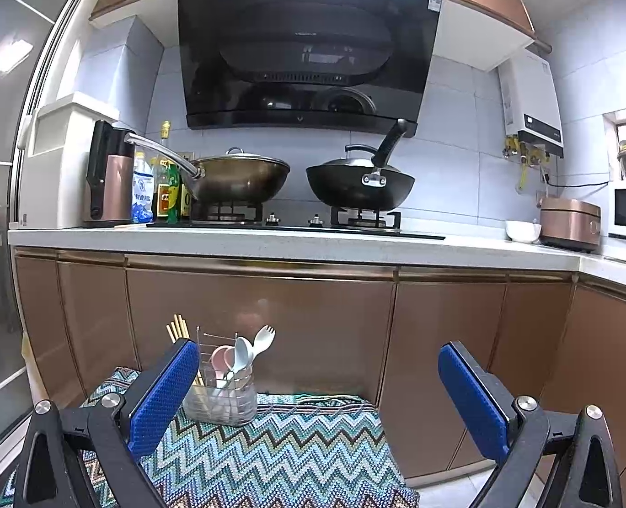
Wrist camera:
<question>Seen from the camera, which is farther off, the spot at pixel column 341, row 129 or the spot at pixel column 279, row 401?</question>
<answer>The spot at pixel column 341, row 129.</answer>
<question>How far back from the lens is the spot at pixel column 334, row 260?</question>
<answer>50.7 cm.</answer>
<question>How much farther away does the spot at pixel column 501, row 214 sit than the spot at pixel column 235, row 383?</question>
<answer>66.7 cm.</answer>
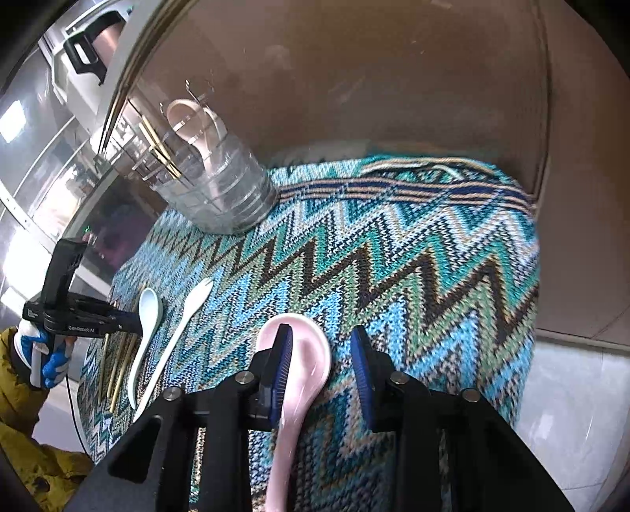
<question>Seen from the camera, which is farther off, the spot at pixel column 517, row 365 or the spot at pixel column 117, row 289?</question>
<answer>The spot at pixel column 117, row 289.</answer>
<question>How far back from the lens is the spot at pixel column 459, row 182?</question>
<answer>16.5 cm.</answer>
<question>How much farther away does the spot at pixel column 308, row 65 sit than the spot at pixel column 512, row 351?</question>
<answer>7.3 cm.</answer>
